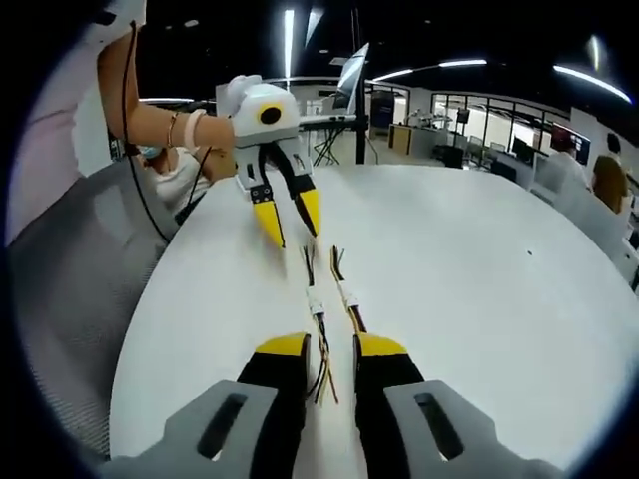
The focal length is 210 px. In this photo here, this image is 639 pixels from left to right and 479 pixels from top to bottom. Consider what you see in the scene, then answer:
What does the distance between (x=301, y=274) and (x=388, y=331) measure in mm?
109

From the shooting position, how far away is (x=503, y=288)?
0.187 m

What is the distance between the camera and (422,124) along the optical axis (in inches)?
166.45

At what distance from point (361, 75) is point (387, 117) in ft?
18.509

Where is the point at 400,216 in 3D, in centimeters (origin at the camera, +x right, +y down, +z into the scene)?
(12.3, -4.4, 33.4)

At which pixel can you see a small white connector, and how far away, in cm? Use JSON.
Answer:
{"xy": [316, 302], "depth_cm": 19.2}

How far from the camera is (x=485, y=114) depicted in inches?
134.63

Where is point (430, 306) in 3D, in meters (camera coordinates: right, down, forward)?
(0.102, 0.063, 0.181)

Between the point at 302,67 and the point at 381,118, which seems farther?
the point at 381,118

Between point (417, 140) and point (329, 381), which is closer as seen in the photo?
point (329, 381)

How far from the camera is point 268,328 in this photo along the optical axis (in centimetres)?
16.7

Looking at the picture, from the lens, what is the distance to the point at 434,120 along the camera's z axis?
13.137 ft

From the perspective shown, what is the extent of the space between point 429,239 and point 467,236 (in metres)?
0.079

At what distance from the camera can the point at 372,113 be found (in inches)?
195.54

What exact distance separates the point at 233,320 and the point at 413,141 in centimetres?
495.7

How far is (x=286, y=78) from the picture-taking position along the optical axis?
4612mm

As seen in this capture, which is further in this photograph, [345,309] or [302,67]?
[302,67]

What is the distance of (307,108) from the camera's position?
516.6 cm
